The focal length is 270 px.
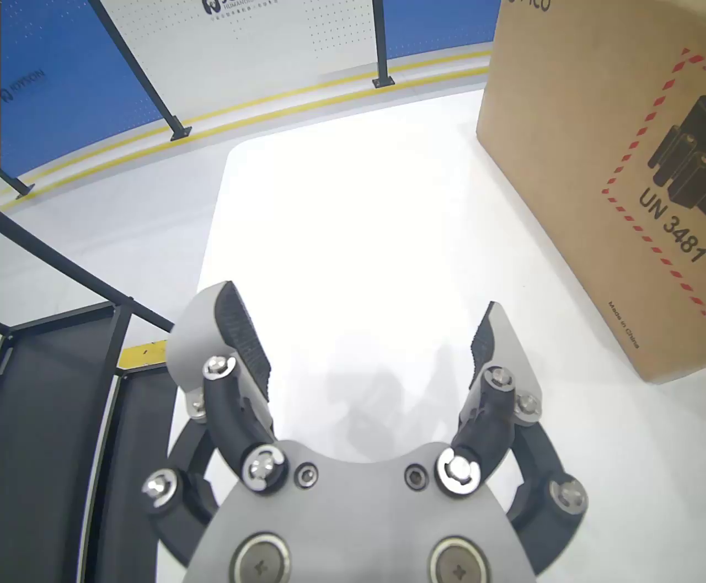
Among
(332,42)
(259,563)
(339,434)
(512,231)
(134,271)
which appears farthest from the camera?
(332,42)

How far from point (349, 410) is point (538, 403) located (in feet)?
0.404

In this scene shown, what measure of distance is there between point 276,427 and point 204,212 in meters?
1.412

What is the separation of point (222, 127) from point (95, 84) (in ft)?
2.559

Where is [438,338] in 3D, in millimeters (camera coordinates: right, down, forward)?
(59, 34, 192)

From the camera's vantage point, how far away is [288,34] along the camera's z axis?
1498mm

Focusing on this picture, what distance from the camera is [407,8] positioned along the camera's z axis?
57.87 inches

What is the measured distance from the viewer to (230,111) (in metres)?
1.787

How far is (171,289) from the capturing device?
107.5 cm

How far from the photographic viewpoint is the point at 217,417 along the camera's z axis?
2.74 inches

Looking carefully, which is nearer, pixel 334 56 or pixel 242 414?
pixel 242 414

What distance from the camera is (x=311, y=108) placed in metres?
1.686

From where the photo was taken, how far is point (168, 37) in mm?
1373

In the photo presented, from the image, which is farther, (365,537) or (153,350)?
(153,350)

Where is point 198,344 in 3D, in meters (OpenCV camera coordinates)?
(-0.052, 0.017, 0.085)

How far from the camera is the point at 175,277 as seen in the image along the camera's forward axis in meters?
1.106

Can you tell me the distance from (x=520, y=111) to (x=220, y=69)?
2.124m

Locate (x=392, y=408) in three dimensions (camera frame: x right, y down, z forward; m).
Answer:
(0.023, 0.077, 0.173)

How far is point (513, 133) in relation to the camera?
224 millimetres

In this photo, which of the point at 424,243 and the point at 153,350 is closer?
the point at 424,243

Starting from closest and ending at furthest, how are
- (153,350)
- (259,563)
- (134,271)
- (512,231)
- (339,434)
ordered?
(259,563), (339,434), (512,231), (153,350), (134,271)

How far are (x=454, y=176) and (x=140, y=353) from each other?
119.8cm

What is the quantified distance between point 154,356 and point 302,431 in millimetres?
1051
